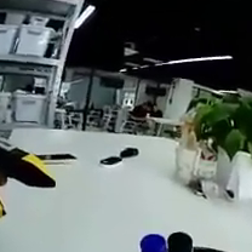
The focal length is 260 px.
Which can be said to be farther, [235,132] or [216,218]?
[235,132]

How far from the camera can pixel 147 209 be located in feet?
1.637

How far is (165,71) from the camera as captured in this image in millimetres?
5918

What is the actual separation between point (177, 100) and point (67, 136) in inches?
177.33

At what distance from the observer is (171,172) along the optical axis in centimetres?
85.6

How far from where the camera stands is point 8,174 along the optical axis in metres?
0.269

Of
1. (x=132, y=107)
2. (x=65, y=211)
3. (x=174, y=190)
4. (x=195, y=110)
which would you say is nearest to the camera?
(x=65, y=211)

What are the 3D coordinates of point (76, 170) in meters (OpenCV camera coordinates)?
(-0.149, 0.122, 0.744)

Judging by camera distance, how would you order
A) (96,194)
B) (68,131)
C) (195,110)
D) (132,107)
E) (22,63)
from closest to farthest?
(96,194), (195,110), (68,131), (22,63), (132,107)

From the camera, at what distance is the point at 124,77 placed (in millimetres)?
6008

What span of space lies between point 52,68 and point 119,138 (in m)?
1.222

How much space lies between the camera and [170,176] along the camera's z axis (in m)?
0.807

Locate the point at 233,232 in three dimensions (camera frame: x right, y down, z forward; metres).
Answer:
(0.193, 0.196, 0.412)

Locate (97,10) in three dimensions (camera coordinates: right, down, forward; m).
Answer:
(-0.698, -2.169, 4.507)

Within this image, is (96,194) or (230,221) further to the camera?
(96,194)

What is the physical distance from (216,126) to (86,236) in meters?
0.466

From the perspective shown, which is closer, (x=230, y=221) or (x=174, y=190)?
(x=230, y=221)

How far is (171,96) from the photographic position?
5.675m

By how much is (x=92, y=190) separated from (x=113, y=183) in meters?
0.087

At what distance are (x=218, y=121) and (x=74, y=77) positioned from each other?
4758mm

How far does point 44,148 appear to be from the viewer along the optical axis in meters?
1.014

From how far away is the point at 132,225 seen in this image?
0.413 meters

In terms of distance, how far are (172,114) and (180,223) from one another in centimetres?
535.4
